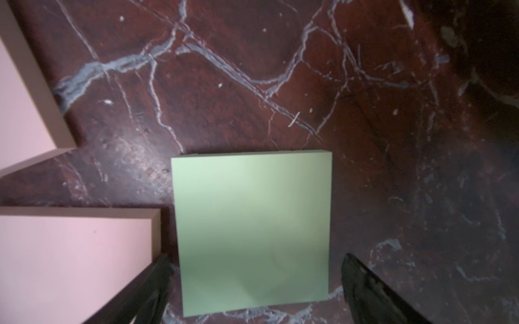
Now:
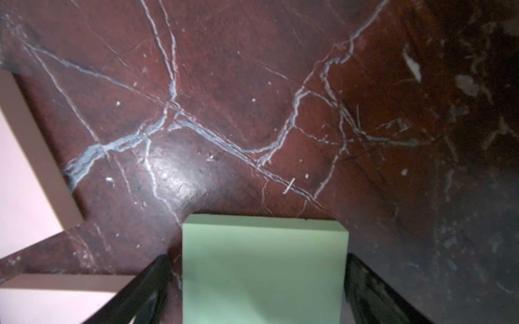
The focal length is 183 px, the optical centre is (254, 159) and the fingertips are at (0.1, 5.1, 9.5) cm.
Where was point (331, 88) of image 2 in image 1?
[337, 26]
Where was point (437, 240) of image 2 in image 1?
[418, 176]
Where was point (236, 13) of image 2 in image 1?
out of view
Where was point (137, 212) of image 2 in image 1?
[138, 140]
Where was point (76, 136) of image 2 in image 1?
[71, 50]
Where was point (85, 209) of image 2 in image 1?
[79, 134]
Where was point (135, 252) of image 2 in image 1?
[135, 183]
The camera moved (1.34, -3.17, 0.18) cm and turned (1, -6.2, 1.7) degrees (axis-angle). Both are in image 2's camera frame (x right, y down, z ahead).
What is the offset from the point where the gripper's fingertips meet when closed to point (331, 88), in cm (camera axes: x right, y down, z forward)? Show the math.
In image 1: (337, 26)
Lens distortion: small
With the camera's turn undone = (337, 26) rotated by (-1, 6.2, -1.7) degrees = (357, 21)
Parallax in y = 21 - 88 = -67 px
Pixels from centre = 21 - 159 = -138 px
Depth = (focal length * move down - pixels from centre * move ahead) / parallax = (183 * (-3.17) - (-138) * 0.18) / (-67) = (-580.11 - (-24.84)) / (-67) = -555.27 / (-67) = 8.3 cm
Right of the camera: about 3.5 cm
Down from the camera: about -3.0 cm
Offset = (right, down, depth) - fingertips = (3.5, -3.0, 8.3) - (0.1, 5.1, 9.5) = (3.4, -8.1, -1.2) cm
Between the fingers? no
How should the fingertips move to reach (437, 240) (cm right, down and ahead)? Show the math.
In image 1: (418, 176)
Lens distortion: small
With the camera's turn undone = (418, 176) rotated by (-1, 6.2, -1.7) degrees = (459, 176)
Parallax in y = 176 - 240 = -64 px
Pixels from centre = 176 - 159 = 17 px
Depth = (focal length * move down - pixels from centre * move ahead) / parallax = (183 * (-3.17) - 17 * 0.18) / (-64) = (-580.11 - 3.06) / (-64) = -583.17 / (-64) = 9.1 cm
Right of the camera: about 9.2 cm
Down from the camera: about 3.8 cm
Offset = (right, down, depth) - fingertips = (9.2, 3.8, 9.1) - (0.1, 5.1, 9.5) = (9.1, -1.3, -0.4) cm
Between the fingers? no
